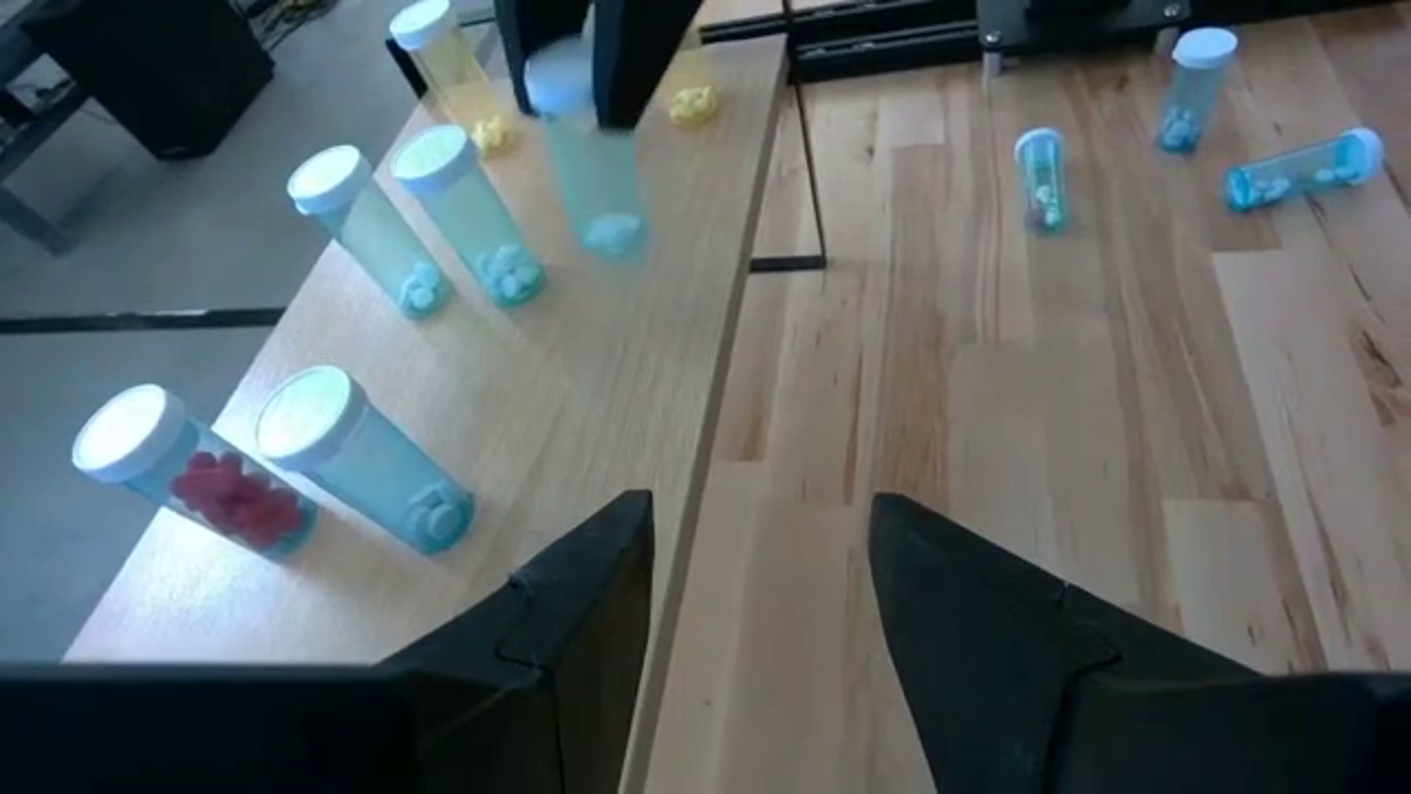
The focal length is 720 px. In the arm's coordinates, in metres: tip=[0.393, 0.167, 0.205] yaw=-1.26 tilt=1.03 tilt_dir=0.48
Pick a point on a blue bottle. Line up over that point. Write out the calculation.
Blue bottle: at (1334, 164)
Spot straight below the gripper: (891, 779)
Offset right in the image ≈ 0.268 m
Offset up in the image ≈ 0.270 m
Image right, in the arm's axes = (cos(yaw), sin(yaw)) = (cos(-1.26), sin(-1.26)) = (0.306, -0.952)
Image up, in the arm's axes = (-sin(yaw), cos(yaw)) = (0.952, 0.306)
Move = offset right * image right + offset up * image up = 0.268 * (0.306, -0.952) + 0.270 * (0.952, 0.306) = (0.339, -0.173) m
Goal = tip + move = (0.393, 0.167) + (0.339, -0.173) = (0.732, -0.006) m
Length of the move = sqrt(0.339^2 + (-0.173)^2) = 0.381 m
Lined up before moving (within 0.02 m)? 0.381 >= 0.02, so no
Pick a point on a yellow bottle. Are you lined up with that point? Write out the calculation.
Yellow bottle: at (468, 100)
Spot straight below the gripper: (891, 779)
Offset right in the image ≈ -0.129 m
Offset up in the image ≈ 0.240 m
Image right, in the arm's axes = (cos(yaw), sin(yaw)) = (cos(-1.26), sin(-1.26)) = (0.306, -0.952)
Image up, in the arm's axes = (-sin(yaw), cos(yaw)) = (0.952, 0.306)
Move = offset right * image right + offset up * image up = -0.129 * (0.306, -0.952) + 0.240 * (0.952, 0.306) = (0.189, 0.196) m
Goal = tip + move = (0.393, 0.167) + (0.189, 0.196) = (0.582, 0.363) m
Length of the move = sqrt(0.189^2 + 0.196^2) = 0.272 m
Lined up (within 0.02 m)? 0.272 >= 0.02, so no
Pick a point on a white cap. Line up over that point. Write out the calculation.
White cap: at (128, 433)
Spot straight below the gripper: (891, 779)
Offset right in the image ≈ -0.166 m
Offset up in the image ≈ 0.052 m
Image right, in the arm's axes = (cos(yaw), sin(yaw)) = (cos(-1.26), sin(-1.26)) = (0.306, -0.952)
Image up, in the arm's axes = (-sin(yaw), cos(yaw)) = (0.952, 0.306)
Move = offset right * image right + offset up * image up = -0.166 * (0.306, -0.952) + 0.052 * (0.952, 0.306) = (-0.001, 0.174) m
Goal = tip + move = (0.393, 0.167) + (-0.001, 0.174) = (0.392, 0.341) m
Length of the move = sqrt((-0.001)^2 + 0.174^2) = 0.174 m
Lined up before moving (within 0.02 m)? 0.174 >= 0.02, so no
